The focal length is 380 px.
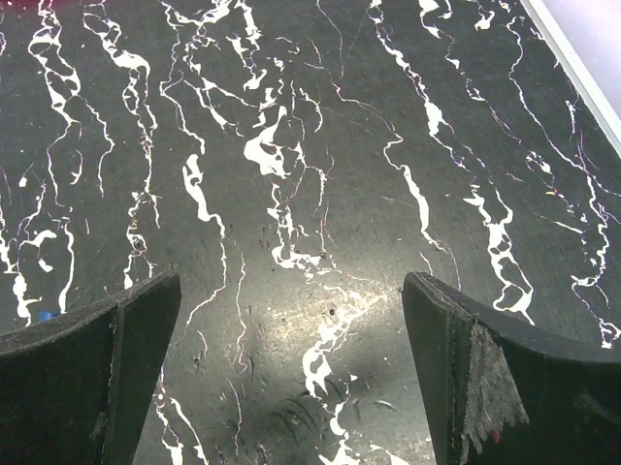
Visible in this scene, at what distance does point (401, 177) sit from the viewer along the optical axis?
0.861 feet

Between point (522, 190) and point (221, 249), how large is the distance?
20.6cm

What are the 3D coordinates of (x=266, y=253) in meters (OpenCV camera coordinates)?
(-0.029, 0.011, 0.249)

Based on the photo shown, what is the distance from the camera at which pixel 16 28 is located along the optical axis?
31.2 centimetres

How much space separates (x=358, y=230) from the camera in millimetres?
252

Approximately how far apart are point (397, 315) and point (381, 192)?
8.3 cm

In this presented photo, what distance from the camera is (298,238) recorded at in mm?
251

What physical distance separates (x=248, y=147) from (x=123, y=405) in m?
0.203

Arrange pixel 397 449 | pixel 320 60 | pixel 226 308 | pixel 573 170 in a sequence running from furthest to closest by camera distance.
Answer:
pixel 320 60 → pixel 573 170 → pixel 226 308 → pixel 397 449

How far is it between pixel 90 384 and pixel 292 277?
6.38 inches

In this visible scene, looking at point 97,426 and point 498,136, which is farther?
point 498,136

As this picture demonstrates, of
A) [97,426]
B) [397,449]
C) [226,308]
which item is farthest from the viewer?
[226,308]

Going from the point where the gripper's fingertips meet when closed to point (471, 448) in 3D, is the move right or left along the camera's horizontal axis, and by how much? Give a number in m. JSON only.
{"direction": "right", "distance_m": 0.046}

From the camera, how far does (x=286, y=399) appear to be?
0.726ft

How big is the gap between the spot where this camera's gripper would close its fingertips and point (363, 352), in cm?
10.3

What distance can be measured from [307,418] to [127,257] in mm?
153

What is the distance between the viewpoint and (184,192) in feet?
0.864

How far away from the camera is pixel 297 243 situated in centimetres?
25.0

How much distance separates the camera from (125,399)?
0.103m

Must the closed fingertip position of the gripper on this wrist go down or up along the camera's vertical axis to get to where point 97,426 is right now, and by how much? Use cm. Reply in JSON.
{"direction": "down", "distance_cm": 2.8}

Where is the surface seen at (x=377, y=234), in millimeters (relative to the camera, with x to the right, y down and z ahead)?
(44, -1, 251)

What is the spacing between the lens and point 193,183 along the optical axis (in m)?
0.265

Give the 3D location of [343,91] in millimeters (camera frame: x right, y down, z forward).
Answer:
(25, -108, 285)

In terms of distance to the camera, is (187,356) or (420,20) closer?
(187,356)

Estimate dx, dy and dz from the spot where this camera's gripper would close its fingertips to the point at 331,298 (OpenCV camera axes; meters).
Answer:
(0.021, 0.022, 0.089)

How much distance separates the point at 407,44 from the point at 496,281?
193 mm

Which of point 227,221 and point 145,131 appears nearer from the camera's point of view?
point 227,221
